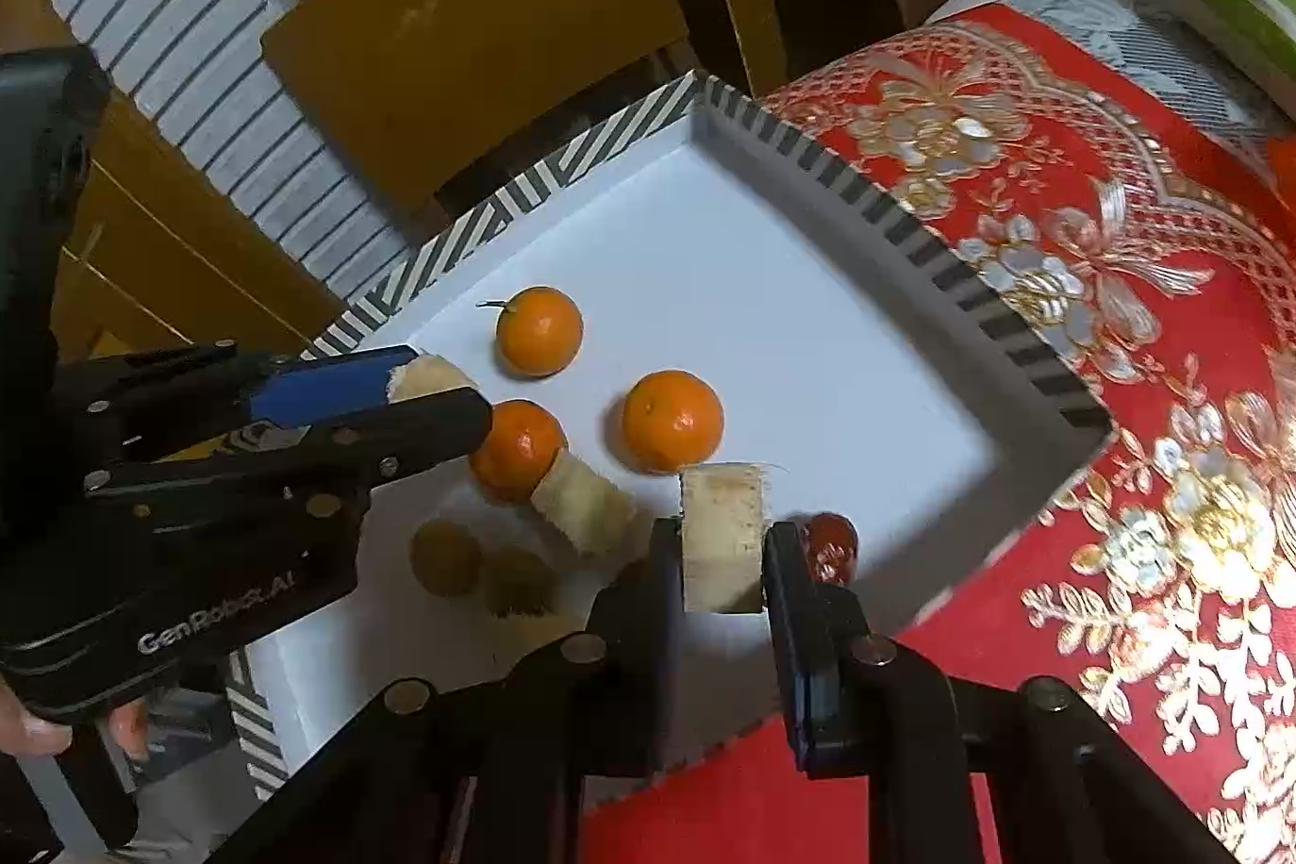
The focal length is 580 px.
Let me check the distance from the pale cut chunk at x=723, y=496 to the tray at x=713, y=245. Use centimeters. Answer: 13.8 centimeters
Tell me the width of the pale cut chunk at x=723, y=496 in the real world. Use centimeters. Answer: 1.5 centimeters
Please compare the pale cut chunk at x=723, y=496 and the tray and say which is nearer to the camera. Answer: the pale cut chunk
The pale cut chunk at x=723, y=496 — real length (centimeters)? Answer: 3.0 centimeters
